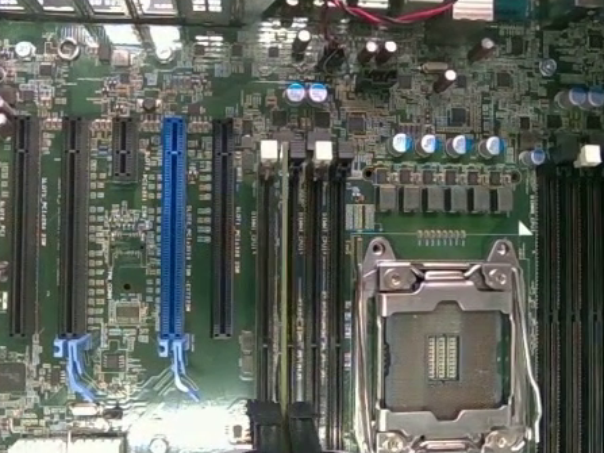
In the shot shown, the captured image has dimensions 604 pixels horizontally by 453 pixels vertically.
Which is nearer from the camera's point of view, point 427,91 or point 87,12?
point 87,12

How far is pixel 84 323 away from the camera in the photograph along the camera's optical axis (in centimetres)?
21.6

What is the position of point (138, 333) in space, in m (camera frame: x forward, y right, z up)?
(0.222, -0.070, -0.046)

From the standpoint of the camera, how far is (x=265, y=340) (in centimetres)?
22.9

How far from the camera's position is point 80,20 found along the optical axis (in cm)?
22.0

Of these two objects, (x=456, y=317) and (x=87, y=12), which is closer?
(x=87, y=12)

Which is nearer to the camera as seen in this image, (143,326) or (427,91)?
(143,326)

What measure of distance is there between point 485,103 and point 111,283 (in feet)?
0.60

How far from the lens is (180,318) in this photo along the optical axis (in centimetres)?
22.0

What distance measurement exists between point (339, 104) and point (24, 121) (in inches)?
5.28

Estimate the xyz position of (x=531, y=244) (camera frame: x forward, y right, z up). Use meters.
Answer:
(0.249, 0.103, -0.008)

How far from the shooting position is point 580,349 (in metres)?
0.25

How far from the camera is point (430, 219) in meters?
0.24

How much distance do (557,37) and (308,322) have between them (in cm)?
17.4

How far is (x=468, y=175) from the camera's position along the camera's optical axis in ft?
0.80

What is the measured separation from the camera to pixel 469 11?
0.707 feet

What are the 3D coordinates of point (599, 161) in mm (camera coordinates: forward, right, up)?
(233, 125, 27)

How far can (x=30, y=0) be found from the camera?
0.20 metres

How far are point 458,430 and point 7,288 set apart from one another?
202 mm

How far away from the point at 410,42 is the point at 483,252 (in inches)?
3.91

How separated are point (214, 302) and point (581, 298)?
0.541ft
